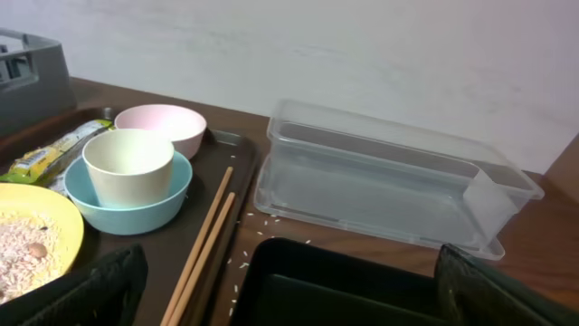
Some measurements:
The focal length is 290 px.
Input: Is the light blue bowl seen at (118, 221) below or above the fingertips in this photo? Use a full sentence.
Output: In the photo, the light blue bowl seen at (118, 221) is above the fingertips.
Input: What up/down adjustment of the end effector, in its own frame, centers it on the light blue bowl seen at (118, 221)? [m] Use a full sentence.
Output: The up/down move of the end effector in its own frame that lines it up with the light blue bowl seen at (118, 221) is 0.095 metres down.
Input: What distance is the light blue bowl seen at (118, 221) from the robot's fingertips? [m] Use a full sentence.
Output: The separation between the fingertips and the light blue bowl seen at (118, 221) measures 0.242 metres.
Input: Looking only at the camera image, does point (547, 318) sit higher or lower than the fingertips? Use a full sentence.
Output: Point (547, 318) is lower in the camera image.
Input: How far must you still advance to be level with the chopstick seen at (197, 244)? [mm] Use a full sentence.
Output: Counting only the direction the gripper points, the chopstick seen at (197, 244) is ahead of the jaw tips by 162 millimetres.
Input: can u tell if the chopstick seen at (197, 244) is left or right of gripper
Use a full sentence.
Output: Relative to my fingers, the chopstick seen at (197, 244) is on my left.
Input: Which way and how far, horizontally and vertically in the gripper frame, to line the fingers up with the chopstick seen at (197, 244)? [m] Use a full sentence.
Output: The sideways and vertical offset from the gripper's axis to the chopstick seen at (197, 244) is 0.091 metres left and 0.128 metres down.
